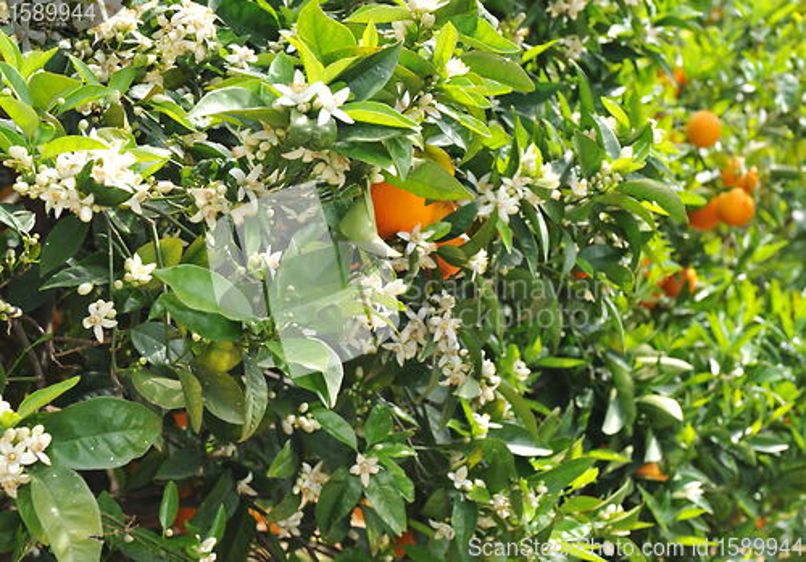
What distance is the flower cluster @ (x=78, y=179) from the camera at in mm?
Answer:
Close to 699 millimetres.
What distance is the point at (x=18, y=13) from the camera at in mm?
Answer:
Close to 883 millimetres.
What distance is the point at (x=29, y=292) from the camera at in mm?
Answer:
Close to 887 millimetres.
What distance is the ripe orange fruit @ (x=398, y=210) from the camera at in mm?
Answer:
Close to 846 millimetres.
What distance is the green leaf @ (x=102, y=433) from the camera at in mm?
Answer:
Close to 701 millimetres.
What distance is the point at (x=365, y=128) from the camera at in mm?
Answer:
Close to 695 millimetres.
How far off is the flower cluster @ (x=78, y=179) from the ripe orange fruit @ (x=398, y=210) in mm?
Answer:
Best guess: 283 millimetres.
